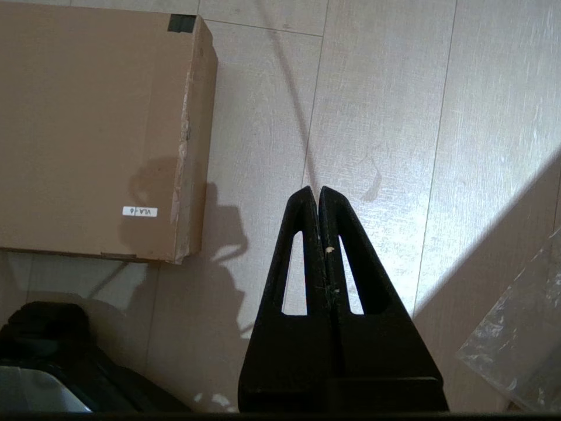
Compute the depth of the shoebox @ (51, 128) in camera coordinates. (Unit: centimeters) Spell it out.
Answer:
Forty-six centimetres.
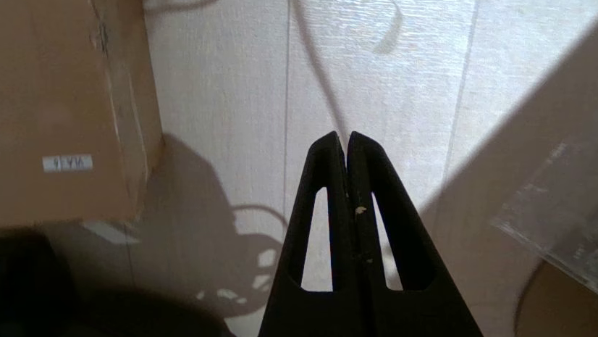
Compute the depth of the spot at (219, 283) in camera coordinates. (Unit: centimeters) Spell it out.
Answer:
Sixty-two centimetres.
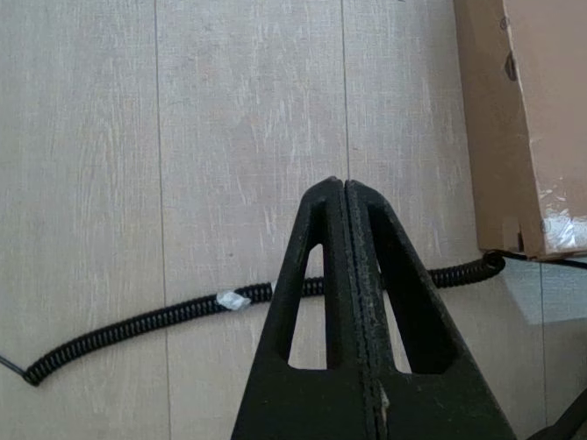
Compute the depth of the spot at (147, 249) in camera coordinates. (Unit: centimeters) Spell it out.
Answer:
Sixty centimetres.
